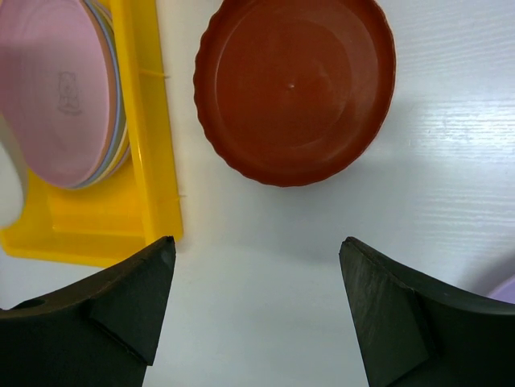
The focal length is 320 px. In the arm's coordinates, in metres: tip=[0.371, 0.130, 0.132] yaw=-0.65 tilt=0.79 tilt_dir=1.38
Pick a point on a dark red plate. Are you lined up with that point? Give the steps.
Dark red plate: pixel (294, 84)
Where the gripper would land if it went straight down: (325, 197)
Error right in the picture ≈ -0.028 m
Error up in the picture ≈ 0.097 m
Picture right, in the arm's axes = (cos(yaw), sin(yaw)) = (cos(-0.65), sin(-0.65)) = (0.796, -0.605)
Picture up, in the arm's axes = (-sin(yaw), cos(yaw)) = (0.605, 0.796)
Move = error right × picture right + error up × picture up = -0.028 × (0.796, -0.605) + 0.097 × (0.605, 0.796) = (0.036, 0.094) m
Target = tip + move = (0.371, 0.130) + (0.036, 0.094) = (0.407, 0.224) m
Distance to move = √(0.036² + 0.094²) = 0.101 m
Lined up (within 0.02 m)? 0.101 ≥ 0.02, so no
